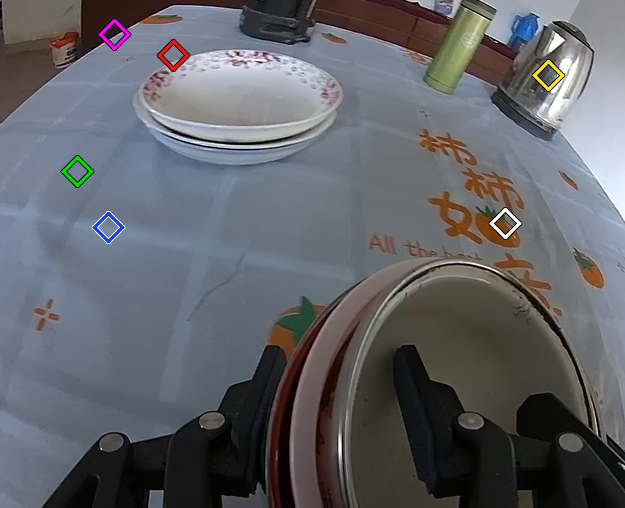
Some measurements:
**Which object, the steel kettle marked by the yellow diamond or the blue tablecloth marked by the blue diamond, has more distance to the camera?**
the steel kettle

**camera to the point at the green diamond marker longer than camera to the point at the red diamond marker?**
no

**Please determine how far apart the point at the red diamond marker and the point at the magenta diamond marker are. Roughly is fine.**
about 237 cm

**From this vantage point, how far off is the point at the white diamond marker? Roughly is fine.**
about 31 cm

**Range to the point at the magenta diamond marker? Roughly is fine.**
about 186 cm

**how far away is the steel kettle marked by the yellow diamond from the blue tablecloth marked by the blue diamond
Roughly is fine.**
about 72 cm

